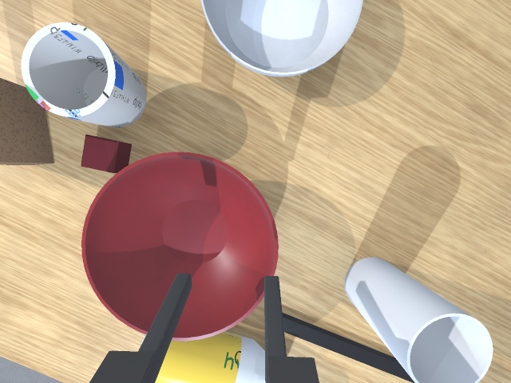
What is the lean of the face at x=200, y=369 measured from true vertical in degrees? 61°
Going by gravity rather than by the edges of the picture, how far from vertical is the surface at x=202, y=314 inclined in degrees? 30°
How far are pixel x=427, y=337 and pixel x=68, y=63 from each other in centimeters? 33.8 cm
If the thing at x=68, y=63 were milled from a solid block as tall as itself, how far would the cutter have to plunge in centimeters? 4.9 cm
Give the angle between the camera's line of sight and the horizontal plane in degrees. 84°
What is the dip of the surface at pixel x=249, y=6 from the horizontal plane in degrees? 0°
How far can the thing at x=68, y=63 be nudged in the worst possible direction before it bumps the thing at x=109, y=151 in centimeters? 0.9 cm
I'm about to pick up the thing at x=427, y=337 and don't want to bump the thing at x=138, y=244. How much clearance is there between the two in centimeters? 7.9 cm
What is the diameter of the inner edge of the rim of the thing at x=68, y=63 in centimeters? 4.8 cm
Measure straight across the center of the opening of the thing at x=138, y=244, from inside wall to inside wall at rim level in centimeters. 13.3 cm
